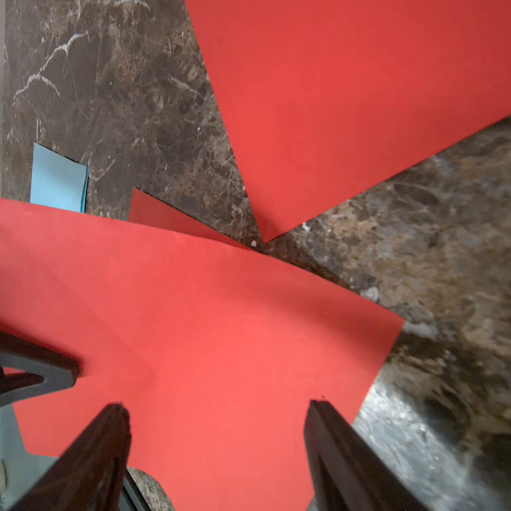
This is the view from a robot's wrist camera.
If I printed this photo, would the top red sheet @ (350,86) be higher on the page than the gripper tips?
yes
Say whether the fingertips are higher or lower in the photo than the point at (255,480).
higher
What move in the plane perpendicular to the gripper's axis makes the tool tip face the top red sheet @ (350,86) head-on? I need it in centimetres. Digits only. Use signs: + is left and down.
-5.3, -9.3
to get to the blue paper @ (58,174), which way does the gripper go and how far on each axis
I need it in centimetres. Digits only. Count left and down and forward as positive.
+19.1, -1.5, +28.0
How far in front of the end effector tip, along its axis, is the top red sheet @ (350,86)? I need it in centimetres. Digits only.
7.0
